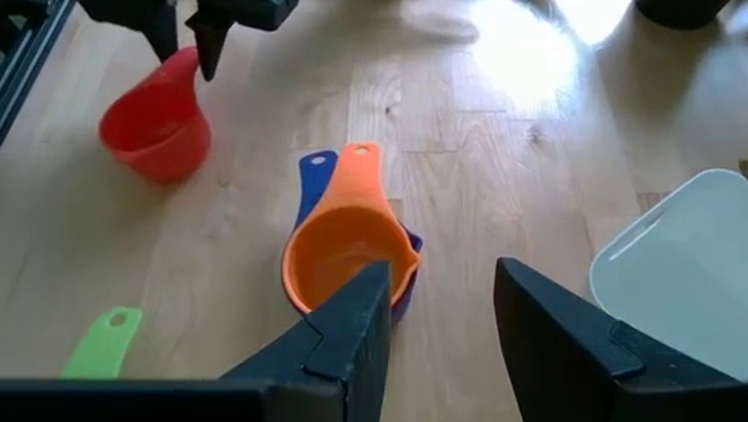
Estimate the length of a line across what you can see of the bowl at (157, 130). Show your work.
Physical size ≈ 7.6 cm
Edges: (138, 83), (202, 161)
Size in pixels = sqrt((202 - 138)^2 + (161 - 83)^2) = 101 px
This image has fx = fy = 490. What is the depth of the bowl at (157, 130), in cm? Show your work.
Depth = focal length * physical size / size in pixels = 490 * 7.6 / 101 = 36.9 cm
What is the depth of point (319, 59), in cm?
46.6
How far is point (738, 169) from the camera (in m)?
0.397
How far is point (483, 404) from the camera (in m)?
0.306
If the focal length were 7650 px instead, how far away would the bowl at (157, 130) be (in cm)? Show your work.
Depth = focal length * physical size / size in pixels = 7650 * 7.6 / 101 = 575.6 cm
